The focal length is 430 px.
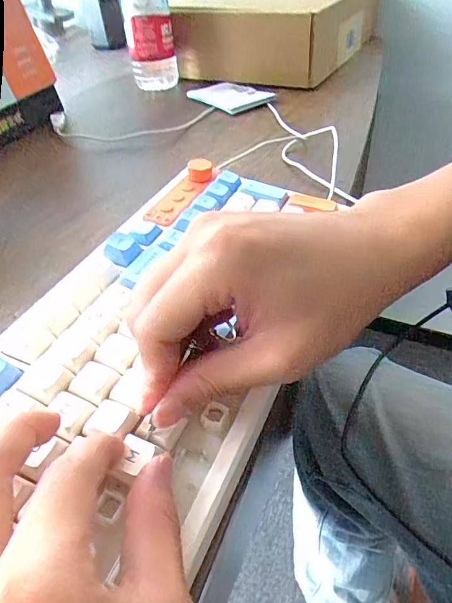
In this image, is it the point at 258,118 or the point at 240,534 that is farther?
the point at 240,534

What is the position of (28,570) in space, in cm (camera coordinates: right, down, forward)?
(-4.5, 6.1, 9.5)

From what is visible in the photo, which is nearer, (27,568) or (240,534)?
(27,568)

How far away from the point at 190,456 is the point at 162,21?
57.6 cm

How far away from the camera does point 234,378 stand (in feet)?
0.534

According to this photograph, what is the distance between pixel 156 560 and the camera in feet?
0.419

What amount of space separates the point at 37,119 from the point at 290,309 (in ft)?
1.653

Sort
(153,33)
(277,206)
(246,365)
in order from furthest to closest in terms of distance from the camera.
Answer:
(153,33) > (277,206) > (246,365)

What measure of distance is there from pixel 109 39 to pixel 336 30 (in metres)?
0.461

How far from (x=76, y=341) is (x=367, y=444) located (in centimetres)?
32.2

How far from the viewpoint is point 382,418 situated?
41.6cm

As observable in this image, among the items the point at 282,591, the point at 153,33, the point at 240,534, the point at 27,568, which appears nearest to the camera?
the point at 27,568

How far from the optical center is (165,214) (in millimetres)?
295

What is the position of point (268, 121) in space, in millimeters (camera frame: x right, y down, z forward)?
(50, -212, 509)

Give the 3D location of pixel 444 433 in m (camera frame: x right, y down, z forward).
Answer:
(0.197, 0.119, 0.375)

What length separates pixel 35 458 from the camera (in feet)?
0.545

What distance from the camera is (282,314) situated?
154 millimetres

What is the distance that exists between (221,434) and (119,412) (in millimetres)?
46

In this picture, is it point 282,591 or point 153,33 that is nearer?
point 153,33

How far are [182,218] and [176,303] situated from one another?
0.140m

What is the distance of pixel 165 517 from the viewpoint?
0.466 ft

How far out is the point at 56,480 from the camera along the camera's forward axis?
12.0 centimetres

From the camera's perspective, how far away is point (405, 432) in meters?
0.397
